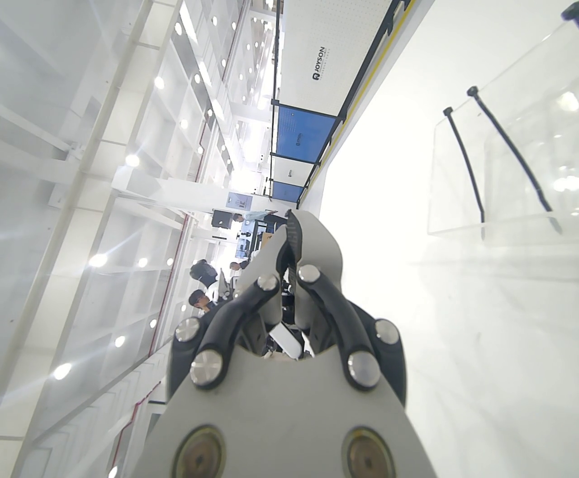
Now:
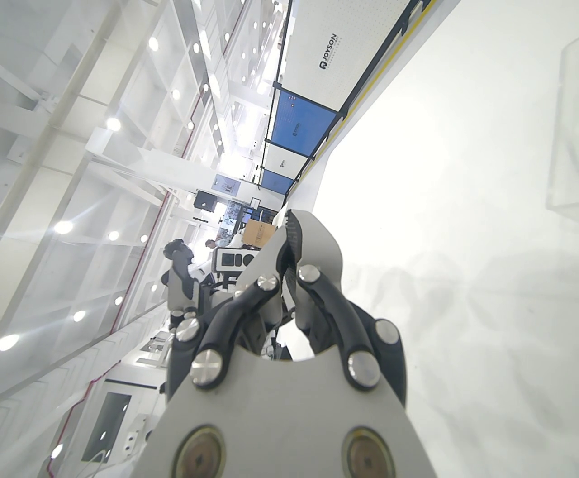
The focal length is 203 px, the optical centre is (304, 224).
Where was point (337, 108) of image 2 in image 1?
[336, 113]
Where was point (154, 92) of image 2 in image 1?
[165, 125]
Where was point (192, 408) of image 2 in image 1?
on the gripper
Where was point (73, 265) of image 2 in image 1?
[111, 294]
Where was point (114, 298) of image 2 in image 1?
[148, 321]
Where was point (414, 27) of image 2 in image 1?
[399, 26]
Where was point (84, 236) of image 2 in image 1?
[117, 265]
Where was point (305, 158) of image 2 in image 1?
[311, 165]
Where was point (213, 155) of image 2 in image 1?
[224, 174]
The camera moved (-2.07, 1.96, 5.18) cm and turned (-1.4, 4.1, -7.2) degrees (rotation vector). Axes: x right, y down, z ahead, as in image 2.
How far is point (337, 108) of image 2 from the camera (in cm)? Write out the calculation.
Same point in image 1: (336, 113)
Lens distortion: small
Without the rotation = (336, 113) rotated by (1.4, -4.1, 7.2) degrees = (336, 112)
Disparity in y = 112 - 108 = 4 px, too small to triangulate
Depth by eye ≈ 262.4 cm
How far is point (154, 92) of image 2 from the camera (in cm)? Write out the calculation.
Same point in image 1: (165, 125)
Lens distortion: small
Without the rotation = (165, 125) rotated by (1.4, -4.1, 7.2) degrees = (156, 95)
Disparity in y = 95 - 92 = 3 px, too small to triangulate
Depth by eye ≈ 350.0 cm
